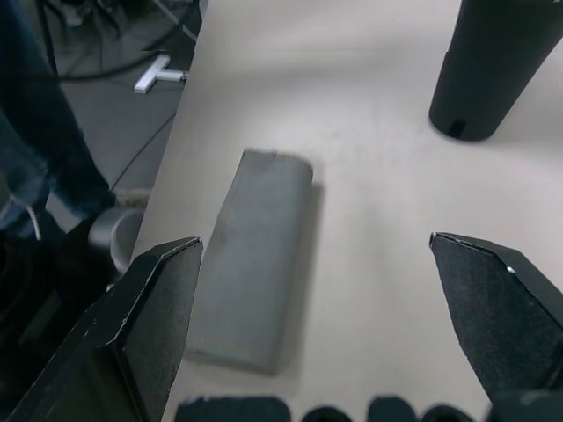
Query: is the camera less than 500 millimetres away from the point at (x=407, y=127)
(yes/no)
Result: Yes
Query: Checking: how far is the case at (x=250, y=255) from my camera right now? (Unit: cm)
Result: The depth is 22.5 centimetres.
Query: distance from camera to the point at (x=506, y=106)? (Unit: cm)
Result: It's roughly 28.8 centimetres from the lens.
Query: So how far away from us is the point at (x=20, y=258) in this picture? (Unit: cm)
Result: It's about 30.7 centimetres away.
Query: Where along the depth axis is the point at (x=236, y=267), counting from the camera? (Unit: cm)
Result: 22.1 centimetres, roughly.
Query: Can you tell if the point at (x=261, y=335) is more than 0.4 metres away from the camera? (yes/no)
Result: No
